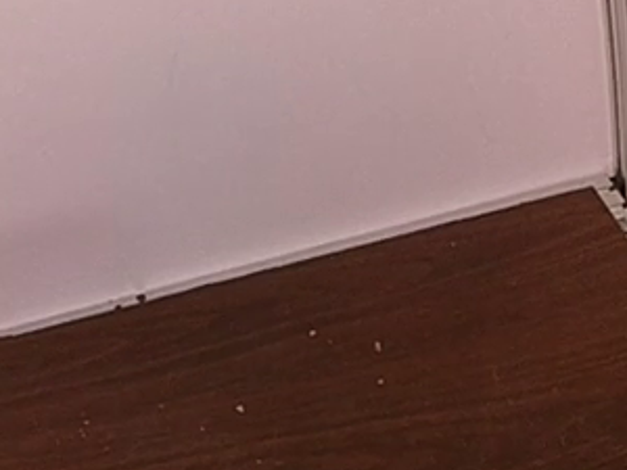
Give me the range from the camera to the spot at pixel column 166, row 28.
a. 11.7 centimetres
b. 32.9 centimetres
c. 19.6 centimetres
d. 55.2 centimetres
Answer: d
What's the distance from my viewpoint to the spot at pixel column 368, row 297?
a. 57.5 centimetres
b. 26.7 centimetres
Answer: a
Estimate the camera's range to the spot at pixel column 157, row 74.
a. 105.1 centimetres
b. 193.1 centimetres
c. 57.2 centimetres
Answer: c
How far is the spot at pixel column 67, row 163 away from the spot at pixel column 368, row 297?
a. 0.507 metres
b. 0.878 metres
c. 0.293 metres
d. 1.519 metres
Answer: c
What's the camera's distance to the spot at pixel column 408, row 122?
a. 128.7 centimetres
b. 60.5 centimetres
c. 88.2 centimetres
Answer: b
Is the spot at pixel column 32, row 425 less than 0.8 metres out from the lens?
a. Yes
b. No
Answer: a
